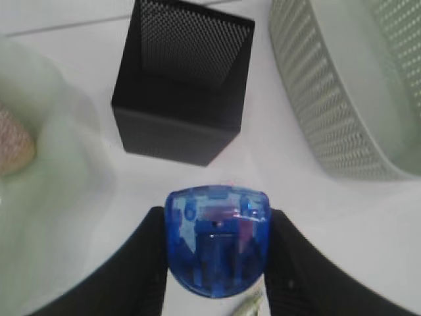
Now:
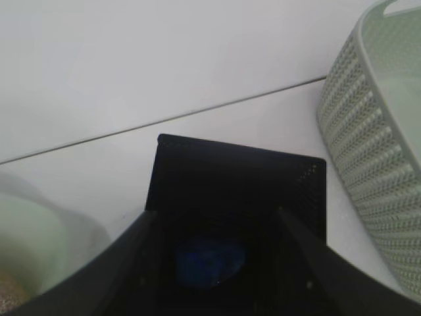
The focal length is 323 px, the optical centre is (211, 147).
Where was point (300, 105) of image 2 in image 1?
[256, 19]
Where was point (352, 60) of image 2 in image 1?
out of view
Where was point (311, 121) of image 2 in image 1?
[263, 33]
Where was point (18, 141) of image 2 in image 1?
[14, 25]
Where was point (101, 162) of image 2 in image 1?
[86, 49]
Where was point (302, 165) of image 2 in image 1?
[238, 29]
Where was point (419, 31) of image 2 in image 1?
out of view
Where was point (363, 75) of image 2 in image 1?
out of view
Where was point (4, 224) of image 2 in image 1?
[10, 77]
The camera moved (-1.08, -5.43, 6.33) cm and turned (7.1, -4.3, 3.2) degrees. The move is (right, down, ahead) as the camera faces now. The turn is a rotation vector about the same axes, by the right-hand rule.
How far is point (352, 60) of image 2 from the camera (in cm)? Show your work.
Same point in image 1: out of view, so can't triangulate
Estimated depth ≈ 19.2 cm
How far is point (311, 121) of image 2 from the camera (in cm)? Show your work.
Same point in image 1: (263, 33)
Lens distortion: small
With the camera's turn undone = (263, 33) rotated by (-7.1, 4.3, -3.2) degrees = (281, 72)
Shift in y = 72 - 121 = -49 px
Pixels from centre = 72 - 147 = -75 px
Depth = (focal length · move down - pixels from centre · move ahead) / shift = (323 · (-5.43) - (-75) · 6.33) / (-49) = (-1753.89 - (-474.75)) / (-49) = -1279.14 / (-49) = 26.1 cm
